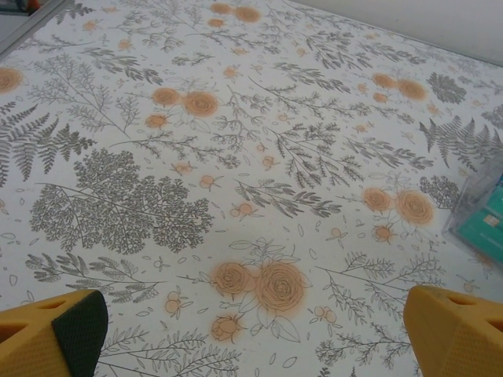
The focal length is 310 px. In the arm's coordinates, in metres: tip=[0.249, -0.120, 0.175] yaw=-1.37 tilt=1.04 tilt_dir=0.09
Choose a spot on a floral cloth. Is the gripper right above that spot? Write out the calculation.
Floral cloth: pixel (245, 169)
Spot straight below the gripper: (216, 356)
Offset right in the picture ≈ 0.022 m
Offset up in the picture ≈ 0.172 m
Picture right, in the arm's axes = (cos(yaw), sin(yaw)) = (cos(-1.37), sin(-1.37)) = (0.199, -0.980)
Picture up, in the arm's axes = (-sin(yaw), cos(yaw)) = (0.980, 0.199)
Move = offset right * picture right + offset up * picture up = 0.022 * (0.199, -0.980) + 0.172 * (0.980, 0.199) = (0.173, 0.013) m
New position = tip + move = (0.249, -0.120) + (0.173, 0.013) = (0.422, -0.107) m
Length of the move = sqrt(0.173^2 + 0.013^2) = 0.173 m
Lined up (within 0.02 m)? 0.173 >= 0.02, so no
